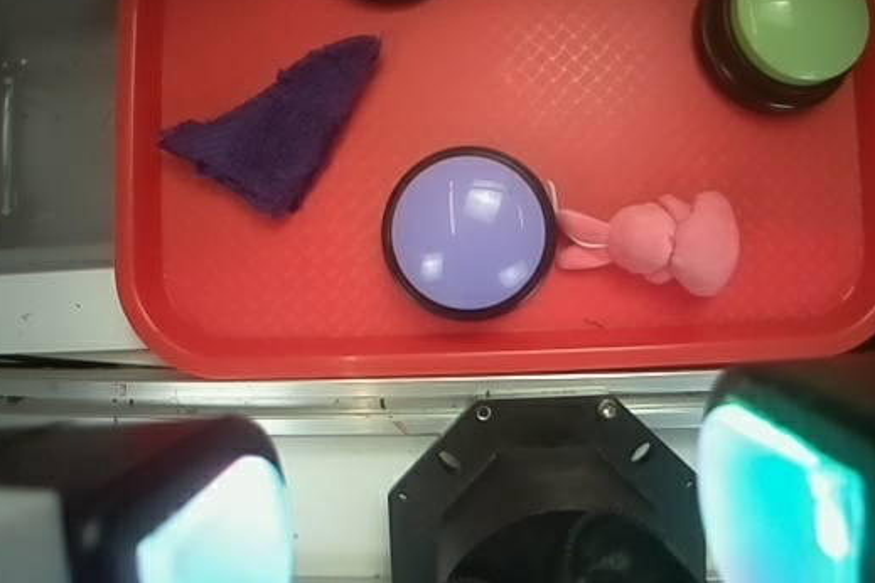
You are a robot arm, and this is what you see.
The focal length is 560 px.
<question>The dark navy-purple fuzzy rag stays put; if you carried the red tray at [562, 61] there, would you move it right or left across the image?</question>
<answer>Left</answer>
<question>Pick the purple button as your reference: is the dark navy-purple fuzzy rag to the left or to the right in the frame?</question>
<answer>Left</answer>
<question>Is the purple button under 0.037 m wide?</question>
<answer>No</answer>
<question>If the red tray at [562, 61] were slid to the purple button, which way would it move in the image, down or up?</question>
<answer>Down</answer>
<question>With respect to the image's vertical axis, is the purple button displaced down or up from the dark navy-purple fuzzy rag?</question>
<answer>Down</answer>
